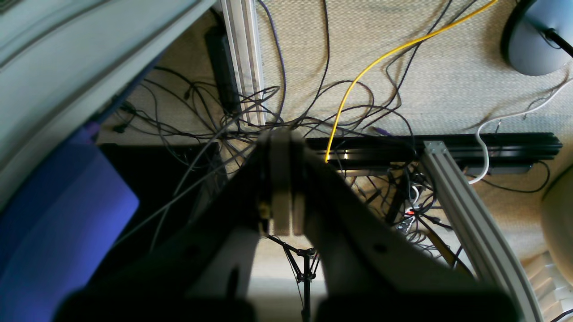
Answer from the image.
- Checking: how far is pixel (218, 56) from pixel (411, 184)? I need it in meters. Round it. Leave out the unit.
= 0.63
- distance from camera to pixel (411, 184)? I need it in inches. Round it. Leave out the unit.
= 28
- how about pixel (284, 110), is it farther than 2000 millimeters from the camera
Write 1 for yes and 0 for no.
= 0
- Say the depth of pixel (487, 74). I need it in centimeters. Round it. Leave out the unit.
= 59
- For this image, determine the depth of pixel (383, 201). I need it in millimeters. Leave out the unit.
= 806
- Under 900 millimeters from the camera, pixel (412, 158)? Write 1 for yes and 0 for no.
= 1
